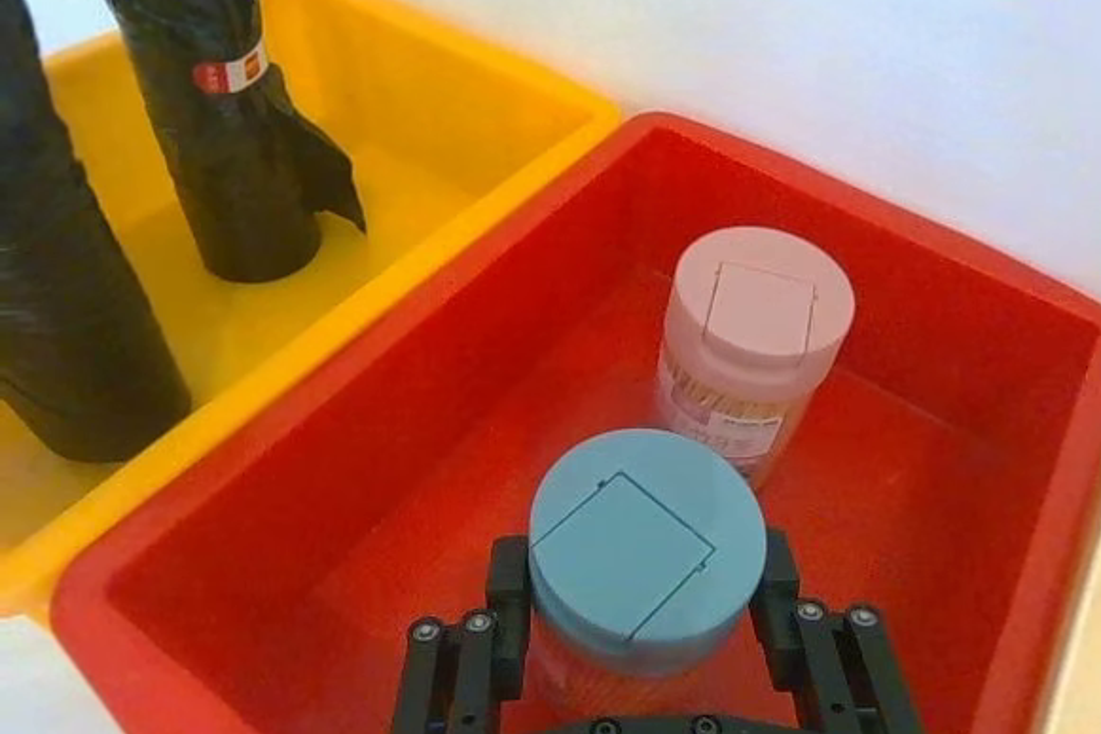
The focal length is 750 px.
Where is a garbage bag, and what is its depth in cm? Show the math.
Position in the image: (254, 167)
Edge pixels: (151, 121), (279, 69)
Apparent span = sqrt((279 - 151)**2 + (121 - 69)**2) = 138 px
Real span ~ 4.5 cm
Depth = focal length * real span / apparent span = 750 * 4.5 / 138 = 24.5 cm
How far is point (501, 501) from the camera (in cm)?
24.6
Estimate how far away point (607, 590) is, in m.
0.148
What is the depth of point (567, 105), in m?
0.281
